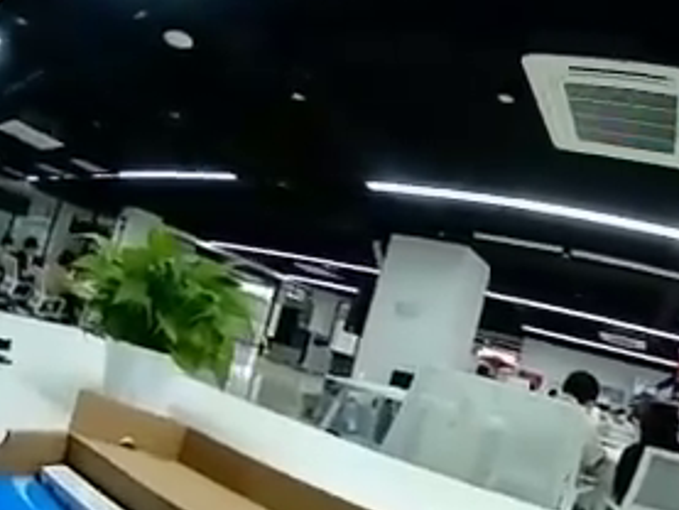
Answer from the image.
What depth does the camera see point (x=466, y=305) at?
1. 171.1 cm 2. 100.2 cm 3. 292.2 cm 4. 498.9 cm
4

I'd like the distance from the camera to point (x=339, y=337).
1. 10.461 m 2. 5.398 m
2

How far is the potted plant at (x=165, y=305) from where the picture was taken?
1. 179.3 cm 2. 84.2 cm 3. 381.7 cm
2

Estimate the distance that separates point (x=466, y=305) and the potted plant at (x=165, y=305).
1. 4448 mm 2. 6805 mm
1

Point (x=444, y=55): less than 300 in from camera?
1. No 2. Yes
2

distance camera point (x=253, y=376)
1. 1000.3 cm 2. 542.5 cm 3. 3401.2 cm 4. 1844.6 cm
2

